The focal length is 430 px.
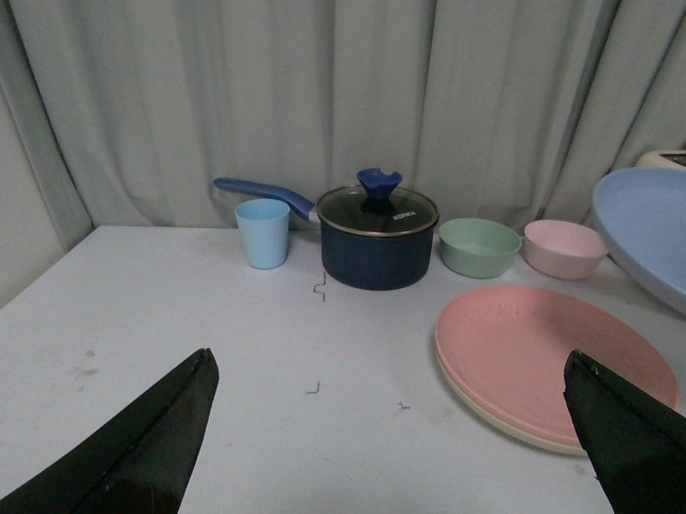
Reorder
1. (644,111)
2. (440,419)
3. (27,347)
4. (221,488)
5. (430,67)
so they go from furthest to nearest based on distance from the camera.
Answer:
(644,111), (430,67), (27,347), (440,419), (221,488)

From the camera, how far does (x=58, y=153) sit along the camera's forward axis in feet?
2.05

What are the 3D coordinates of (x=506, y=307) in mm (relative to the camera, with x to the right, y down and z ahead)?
(201, 55, 523)

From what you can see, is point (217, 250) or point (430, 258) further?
point (217, 250)

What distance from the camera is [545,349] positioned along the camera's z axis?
1.548 ft

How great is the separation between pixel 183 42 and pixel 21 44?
21.3cm

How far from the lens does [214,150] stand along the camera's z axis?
0.64 m

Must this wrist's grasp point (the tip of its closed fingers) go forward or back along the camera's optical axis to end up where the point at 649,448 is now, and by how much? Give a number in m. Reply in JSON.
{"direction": "back", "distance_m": 0.026}

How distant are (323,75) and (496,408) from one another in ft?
1.52

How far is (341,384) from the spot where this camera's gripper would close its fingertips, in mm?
348

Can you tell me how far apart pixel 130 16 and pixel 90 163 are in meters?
0.23

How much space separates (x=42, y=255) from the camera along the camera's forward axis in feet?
2.02

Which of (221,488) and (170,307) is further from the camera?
(170,307)

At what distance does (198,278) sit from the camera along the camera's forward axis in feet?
1.96

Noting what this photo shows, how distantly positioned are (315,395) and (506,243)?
0.39 metres

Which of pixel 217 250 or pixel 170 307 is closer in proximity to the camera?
pixel 170 307

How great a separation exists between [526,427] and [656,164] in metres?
0.46

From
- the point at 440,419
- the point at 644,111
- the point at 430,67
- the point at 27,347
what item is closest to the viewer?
the point at 440,419

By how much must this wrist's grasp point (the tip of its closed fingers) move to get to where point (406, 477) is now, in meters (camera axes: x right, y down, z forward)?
(0.044, 0.155, 0.250)

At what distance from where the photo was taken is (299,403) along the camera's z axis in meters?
0.41

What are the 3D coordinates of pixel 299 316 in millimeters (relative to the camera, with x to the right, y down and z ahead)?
(-53, 66, 531)

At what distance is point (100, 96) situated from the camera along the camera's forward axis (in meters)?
0.59

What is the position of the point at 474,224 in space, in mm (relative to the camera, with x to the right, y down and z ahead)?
(210, -62, 682)

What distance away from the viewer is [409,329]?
512 millimetres

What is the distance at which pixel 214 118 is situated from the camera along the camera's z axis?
2.009ft

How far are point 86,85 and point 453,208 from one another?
1.833 ft

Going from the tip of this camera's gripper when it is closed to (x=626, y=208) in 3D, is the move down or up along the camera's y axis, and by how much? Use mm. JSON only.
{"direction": "up", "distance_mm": 77}
